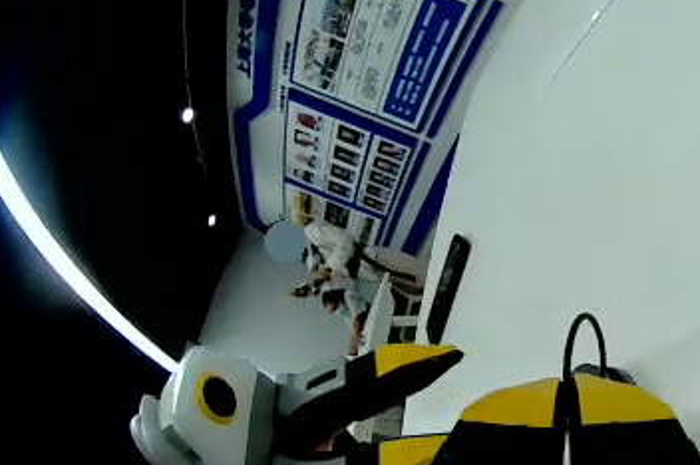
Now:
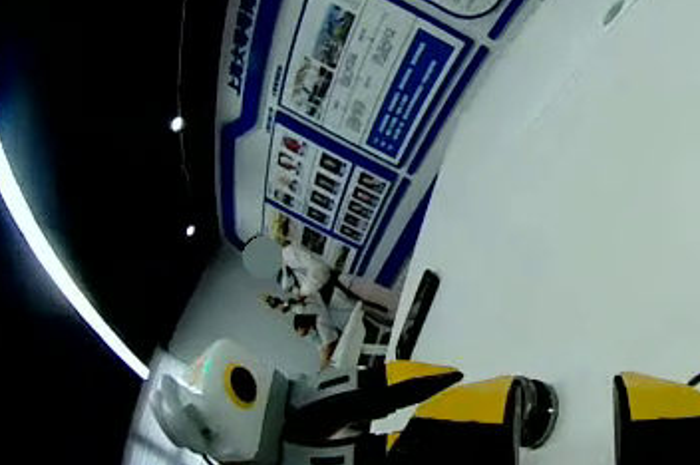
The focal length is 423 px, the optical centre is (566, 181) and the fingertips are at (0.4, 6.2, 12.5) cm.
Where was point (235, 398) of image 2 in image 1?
[211, 414]
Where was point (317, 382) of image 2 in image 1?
[304, 382]
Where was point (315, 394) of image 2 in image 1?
[303, 396]
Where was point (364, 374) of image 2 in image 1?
[352, 366]
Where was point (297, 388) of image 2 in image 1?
[284, 392]
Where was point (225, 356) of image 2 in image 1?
[199, 367]
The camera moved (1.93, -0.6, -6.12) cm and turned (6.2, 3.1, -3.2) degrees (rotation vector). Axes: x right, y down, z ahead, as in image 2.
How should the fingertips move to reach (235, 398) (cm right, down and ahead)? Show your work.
Same point in image 1: (211, 414)
Lens distortion: too large to triangulate
Depth ≈ 15.8 cm
Right of the camera ≈ -18.6 cm
Down from the camera ≈ 12.2 cm
Offset = (right, down, depth) - fingertips = (-18.6, 12.2, 15.8) - (0.4, 6.2, 12.5) = (-19.0, 6.0, 3.3) cm
Between the fingers? no
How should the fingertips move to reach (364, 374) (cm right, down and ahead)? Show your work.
Same point in image 1: (352, 366)
Lens distortion: too large to triangulate
Depth ≈ 22.7 cm
Right of the camera ≈ -12.9 cm
Down from the camera ≈ 12.3 cm
Offset = (right, down, depth) - fingertips = (-12.9, 12.3, 22.7) - (0.4, 6.2, 12.5) = (-13.3, 6.1, 10.2) cm
Between the fingers? no
